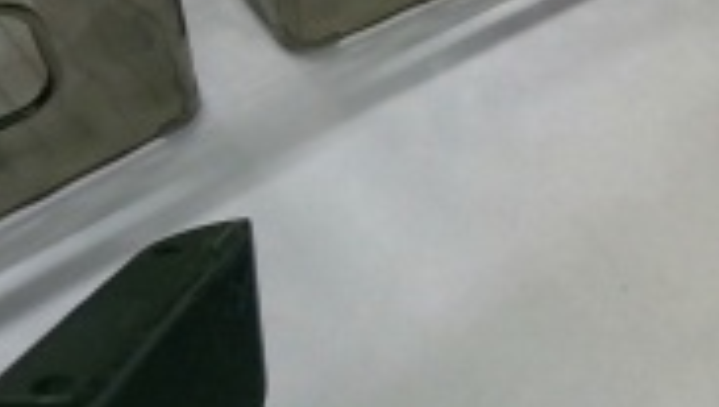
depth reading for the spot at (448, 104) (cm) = 24
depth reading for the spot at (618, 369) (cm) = 20
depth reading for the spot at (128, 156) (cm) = 23
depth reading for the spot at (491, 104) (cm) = 24
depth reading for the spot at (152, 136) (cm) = 23
